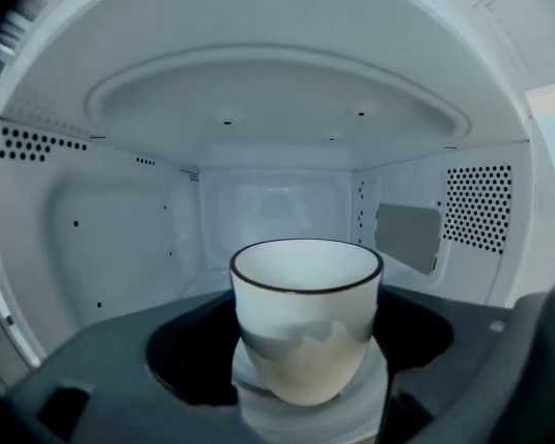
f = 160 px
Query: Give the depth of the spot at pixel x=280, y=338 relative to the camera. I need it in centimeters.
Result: 5.8 centimeters.
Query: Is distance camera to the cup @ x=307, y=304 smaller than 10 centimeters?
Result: Yes.
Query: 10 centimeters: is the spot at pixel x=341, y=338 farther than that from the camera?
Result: No.
